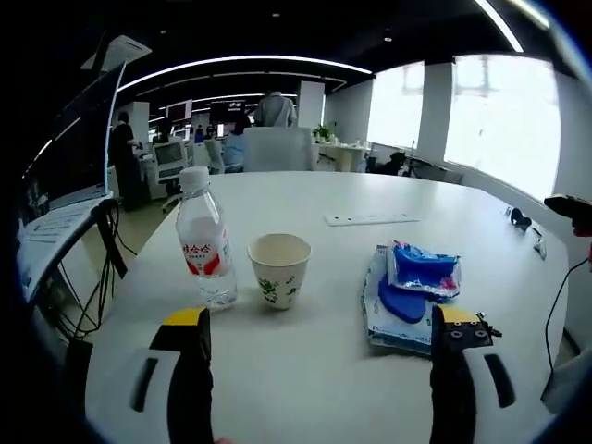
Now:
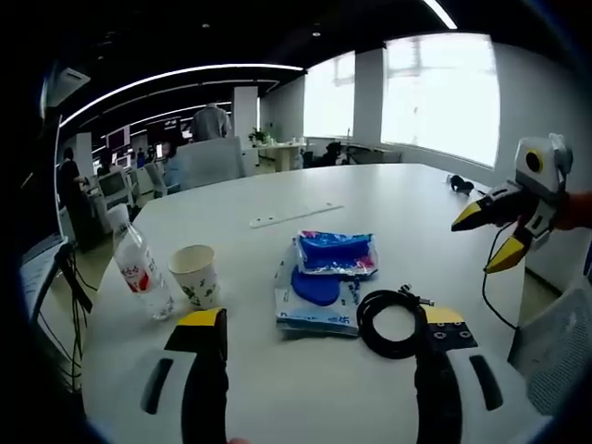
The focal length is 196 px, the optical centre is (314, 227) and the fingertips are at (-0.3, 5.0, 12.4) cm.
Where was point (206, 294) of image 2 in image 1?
[289, 293]
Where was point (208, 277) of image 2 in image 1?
[298, 274]
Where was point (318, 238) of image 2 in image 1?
[407, 250]
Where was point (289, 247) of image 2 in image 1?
[375, 254]
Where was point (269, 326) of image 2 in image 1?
[355, 337]
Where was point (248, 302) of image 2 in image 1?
[331, 307]
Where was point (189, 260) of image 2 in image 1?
[278, 251]
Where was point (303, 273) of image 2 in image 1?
[394, 285]
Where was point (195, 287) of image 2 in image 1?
[280, 283]
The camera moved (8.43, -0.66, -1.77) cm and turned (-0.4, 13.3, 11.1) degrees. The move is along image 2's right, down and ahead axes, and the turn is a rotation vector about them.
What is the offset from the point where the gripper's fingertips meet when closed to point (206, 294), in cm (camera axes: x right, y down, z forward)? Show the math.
Same point in image 1: (289, 293)
Lens distortion: too large to triangulate
Depth by eye ≈ 23.2 cm
Right of the camera ≈ -15.0 cm
Down from the camera ≈ 9.3 cm
From the fingertips = (right, down, depth) - fingertips = (-15.0, 9.3, 23.2) - (-0.3, 5.0, 12.4) = (-14.7, 4.3, 10.8) cm
Between the fingers? no
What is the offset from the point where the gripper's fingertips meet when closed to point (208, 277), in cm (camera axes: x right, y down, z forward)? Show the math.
Same point in image 1: (298, 274)
Lens distortion: too large to triangulate
Depth by eye ≈ 22.7 cm
Right of the camera ≈ -14.0 cm
Down from the camera ≈ 6.5 cm
From the fingertips = (right, down, depth) - fingertips = (-14.0, 6.5, 22.7) - (-0.3, 5.0, 12.4) = (-13.7, 1.5, 10.3) cm
Between the fingers? no
